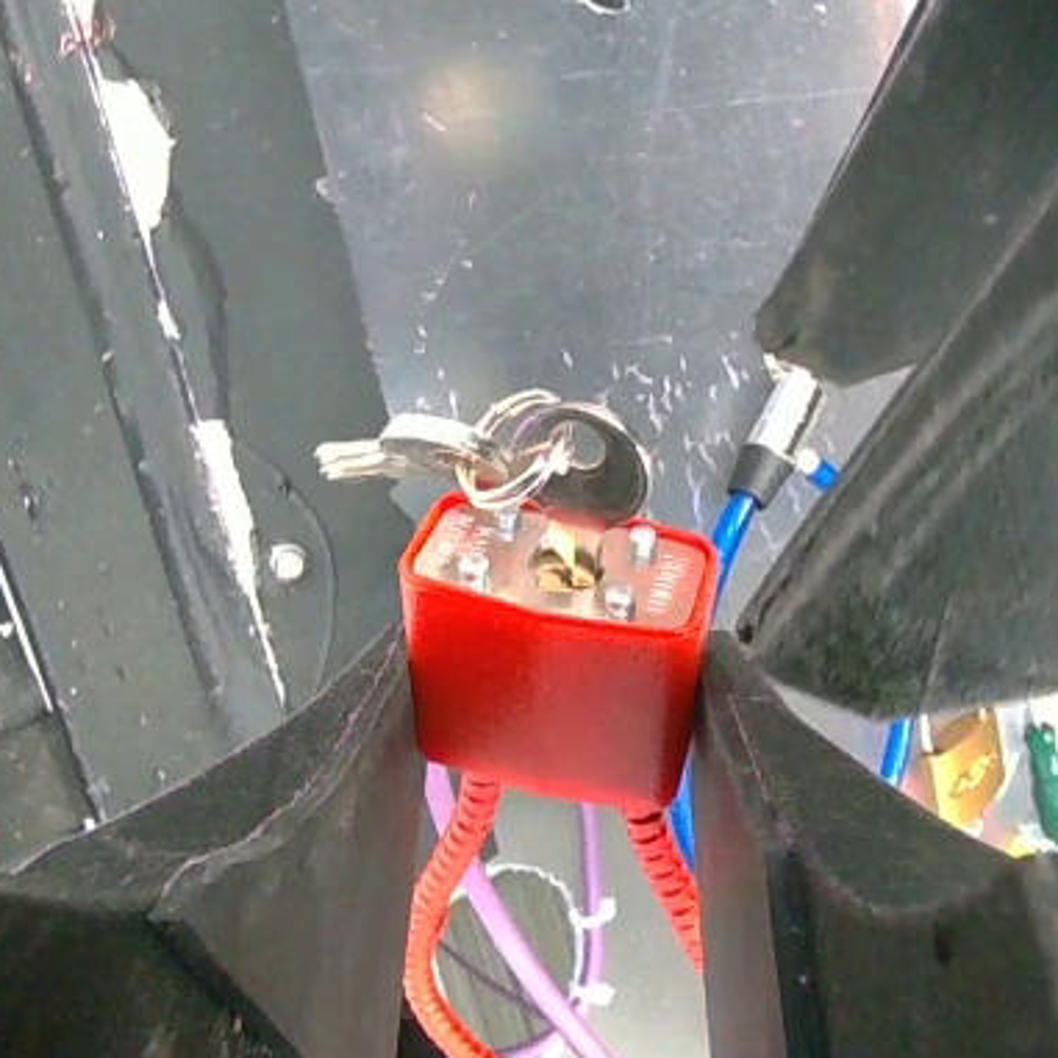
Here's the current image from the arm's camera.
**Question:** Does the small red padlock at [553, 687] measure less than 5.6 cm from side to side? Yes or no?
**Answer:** yes

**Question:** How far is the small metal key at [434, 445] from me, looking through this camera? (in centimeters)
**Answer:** Its depth is about 11.7 cm.

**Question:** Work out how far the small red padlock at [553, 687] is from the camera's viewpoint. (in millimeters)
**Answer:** Its depth is about 118 mm.

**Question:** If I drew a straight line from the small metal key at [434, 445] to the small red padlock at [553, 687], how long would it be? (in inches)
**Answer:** Approximately 1.1 in.

